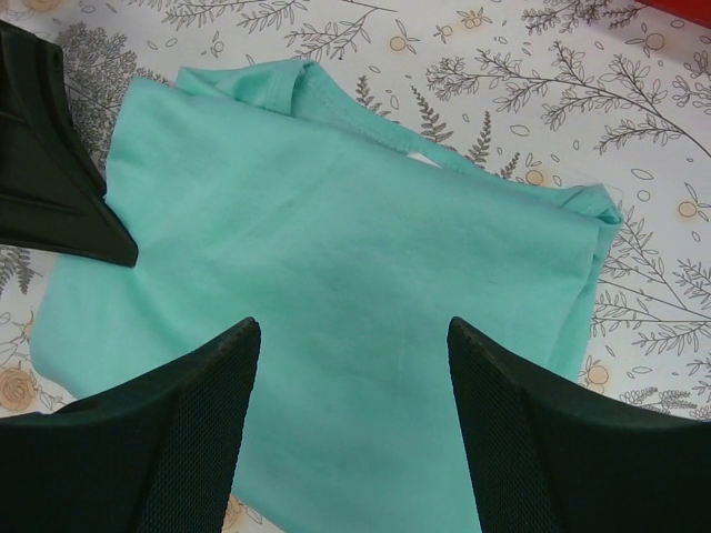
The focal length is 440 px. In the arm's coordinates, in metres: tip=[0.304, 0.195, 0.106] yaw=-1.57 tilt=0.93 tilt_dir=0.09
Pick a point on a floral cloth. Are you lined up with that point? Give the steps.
Floral cloth: at (559, 93)
Spot straight below the gripper: (374, 314)
Error right in the image ≈ 0.100 m
Error up in the image ≈ 0.119 m
Image right, in the arm's axes = (cos(yaw), sin(yaw)) = (cos(-1.57), sin(-1.57)) = (0.001, -1.000)
Image up, in the arm's axes = (-sin(yaw), cos(yaw)) = (1.000, 0.001)
Move = error right · image right + error up · image up = 0.100 · (0.001, -1.000) + 0.119 · (1.000, 0.001) = (0.119, -0.100) m
Target = tip + move = (0.304, 0.195) + (0.119, -0.100) = (0.423, 0.095) m
Length of the move = √(0.119² + (-0.100)²) = 0.155 m
Lined up (within 0.02 m)? 0.155 ≥ 0.02, so no
